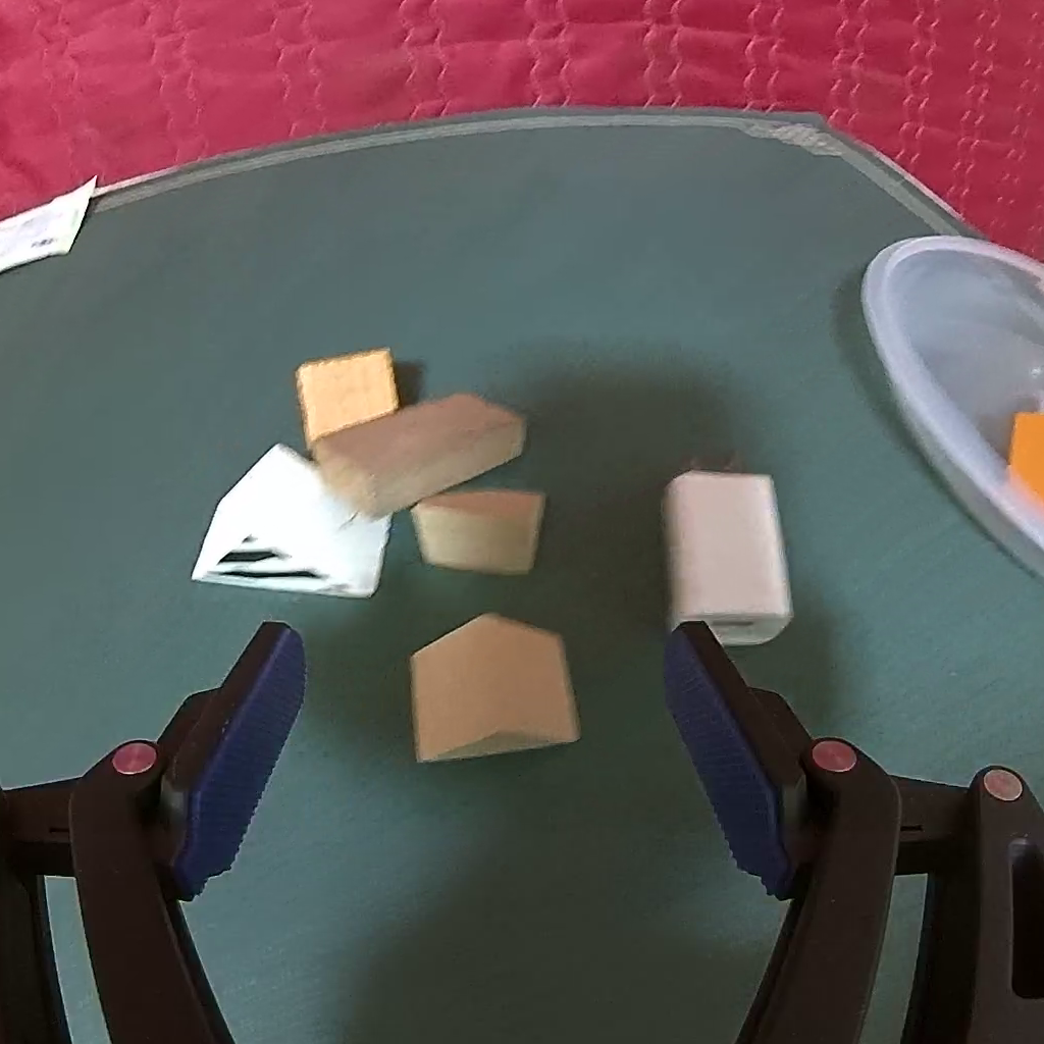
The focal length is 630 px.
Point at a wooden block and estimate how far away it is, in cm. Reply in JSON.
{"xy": [492, 688], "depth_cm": 13.5}
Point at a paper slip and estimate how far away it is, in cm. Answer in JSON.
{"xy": [45, 232], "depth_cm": 36.0}
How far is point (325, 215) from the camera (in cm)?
33.5
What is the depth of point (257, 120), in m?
0.43
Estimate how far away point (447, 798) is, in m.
0.13
